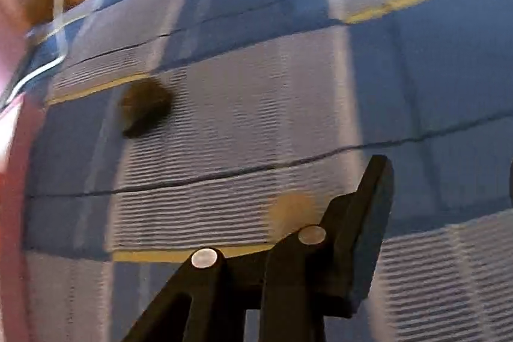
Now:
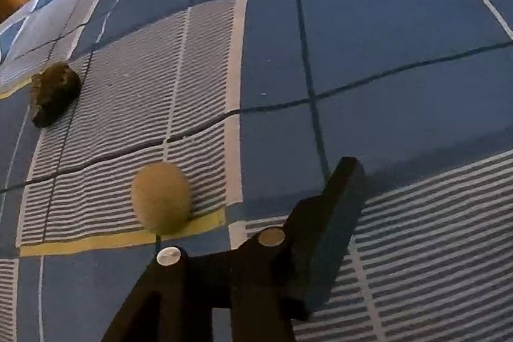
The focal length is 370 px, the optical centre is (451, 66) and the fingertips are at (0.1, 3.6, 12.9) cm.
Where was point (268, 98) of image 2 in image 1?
[378, 135]
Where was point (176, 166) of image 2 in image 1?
[298, 190]
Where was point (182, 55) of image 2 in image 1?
[284, 83]
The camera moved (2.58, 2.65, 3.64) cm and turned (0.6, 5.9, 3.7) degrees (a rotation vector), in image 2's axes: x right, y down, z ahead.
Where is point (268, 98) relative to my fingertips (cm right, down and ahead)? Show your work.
Same point in image 1: (378, 135)
Lens distortion: too large to triangulate
Depth by eye ≈ 14.5 cm
Right of the camera ≈ -7.9 cm
Down from the camera ≈ 1.4 cm
From the fingertips = (right, down, depth) − fingertips = (-7.9, 1.4, 14.5) − (0.1, 3.6, 12.9) = (-8.0, -2.2, 1.6) cm
Between the fingers? no
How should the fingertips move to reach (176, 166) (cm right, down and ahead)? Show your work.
Same point in image 1: (298, 190)
Lens distortion: too large to triangulate
Depth by eye ≈ 10.5 cm
Right of the camera ≈ -10.1 cm
Down from the camera ≈ 3.7 cm
From the fingertips = (right, down, depth) − fingertips = (-10.1, 3.7, 10.5) − (0.1, 3.6, 12.9) = (-10.2, 0.1, -2.4) cm
Between the fingers? no
